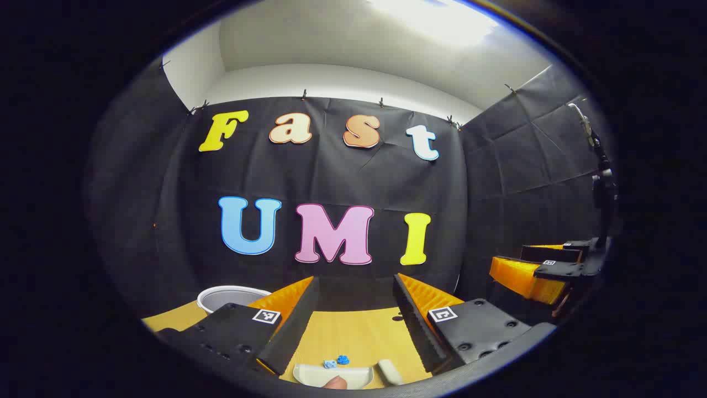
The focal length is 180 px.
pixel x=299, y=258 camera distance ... 63 centimeters
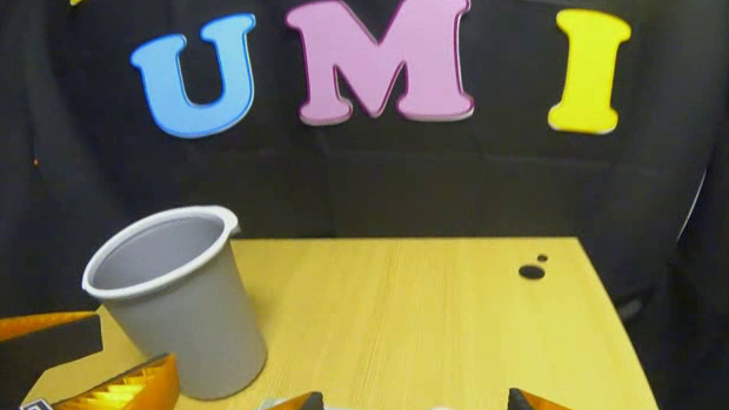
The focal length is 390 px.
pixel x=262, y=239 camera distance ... 80 centimeters
